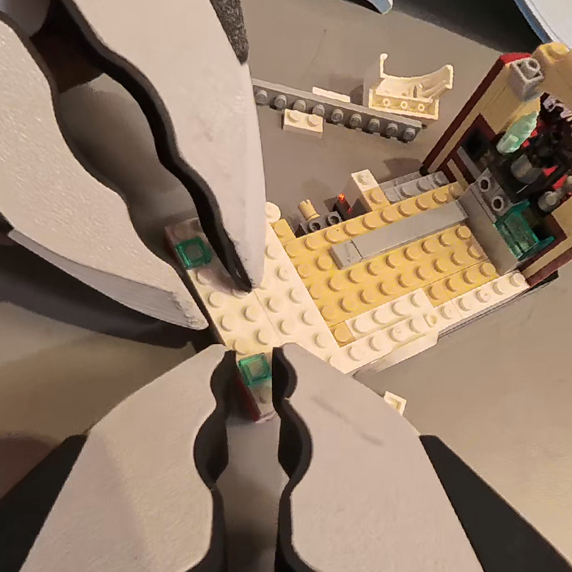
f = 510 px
distant one of point [518, 126], point [144, 76] - Point [518, 126]
farther of point [233, 548] and point [256, 69] - Point [256, 69]
point [227, 282] vs point [158, 420] farther - Point [227, 282]
point [24, 482] z distance from camera - 7.8 cm
